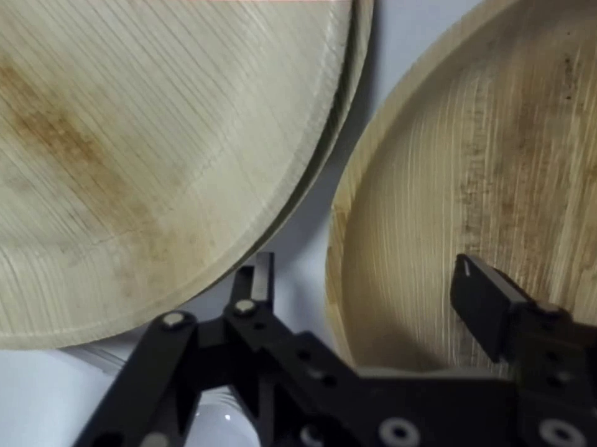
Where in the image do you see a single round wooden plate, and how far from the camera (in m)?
[591,162], 0.170 m

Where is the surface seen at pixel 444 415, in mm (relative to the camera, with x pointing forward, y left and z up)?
(82, -28, -37)

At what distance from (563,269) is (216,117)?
0.512 ft

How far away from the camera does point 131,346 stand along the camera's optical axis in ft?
0.70

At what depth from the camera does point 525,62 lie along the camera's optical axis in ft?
0.51

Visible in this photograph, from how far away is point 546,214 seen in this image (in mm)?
178

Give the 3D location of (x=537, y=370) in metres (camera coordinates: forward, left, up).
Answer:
(0.091, -0.050, -0.031)

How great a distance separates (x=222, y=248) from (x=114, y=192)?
53 millimetres

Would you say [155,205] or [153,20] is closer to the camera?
[153,20]

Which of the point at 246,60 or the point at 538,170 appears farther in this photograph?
the point at 538,170

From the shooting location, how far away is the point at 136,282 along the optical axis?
16.3cm

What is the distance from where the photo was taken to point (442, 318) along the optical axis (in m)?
0.19

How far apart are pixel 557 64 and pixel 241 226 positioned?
5.05 inches

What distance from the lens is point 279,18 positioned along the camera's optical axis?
145 millimetres

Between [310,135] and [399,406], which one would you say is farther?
[310,135]

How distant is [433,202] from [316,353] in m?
0.10

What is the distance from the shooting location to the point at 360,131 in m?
0.18

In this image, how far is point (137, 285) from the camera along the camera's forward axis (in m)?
0.16
